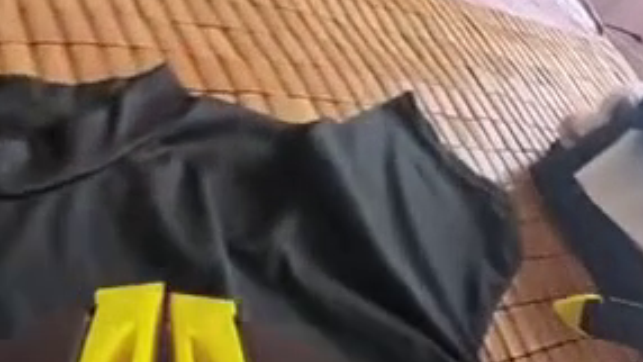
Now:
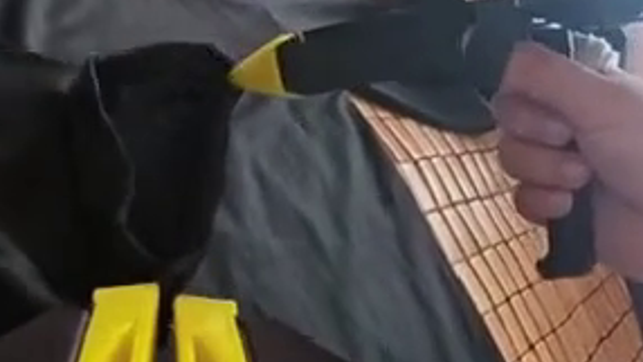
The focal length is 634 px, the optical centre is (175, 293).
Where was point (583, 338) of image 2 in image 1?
out of view
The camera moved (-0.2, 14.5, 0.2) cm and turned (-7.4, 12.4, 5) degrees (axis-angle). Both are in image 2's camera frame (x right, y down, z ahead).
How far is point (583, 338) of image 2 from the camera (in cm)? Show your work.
In image 1: out of view, so can't triangulate
Depth by eye ~ 48.0 cm
